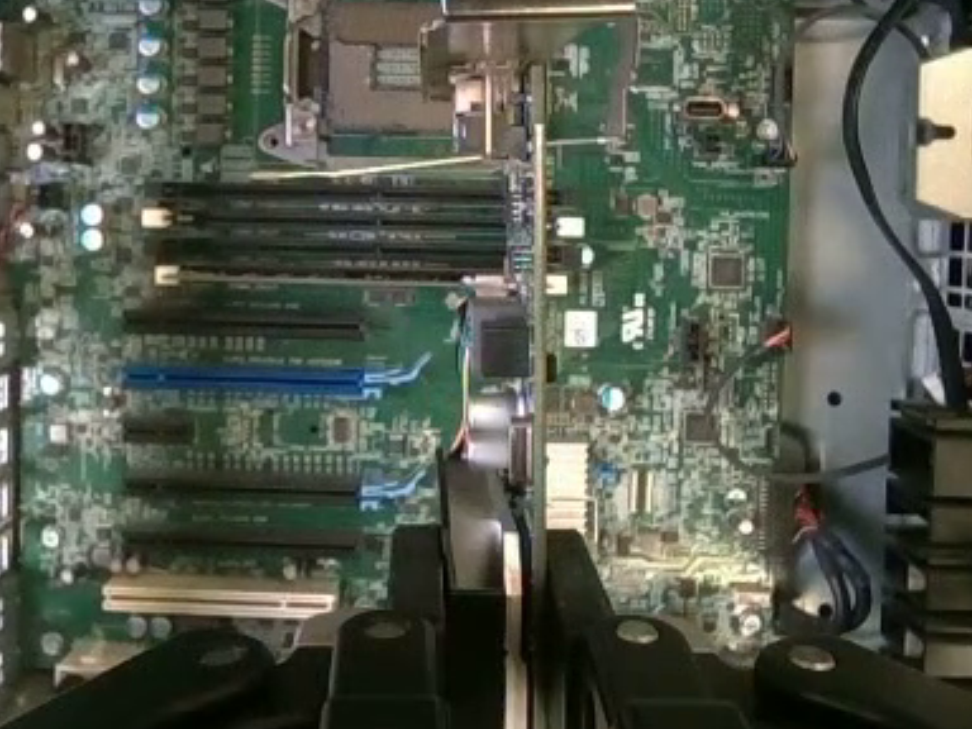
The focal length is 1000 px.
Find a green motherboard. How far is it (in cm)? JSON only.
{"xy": [254, 383], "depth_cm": 36.5}
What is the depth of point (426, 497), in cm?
36.9
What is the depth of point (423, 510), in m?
0.370
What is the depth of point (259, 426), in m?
0.372
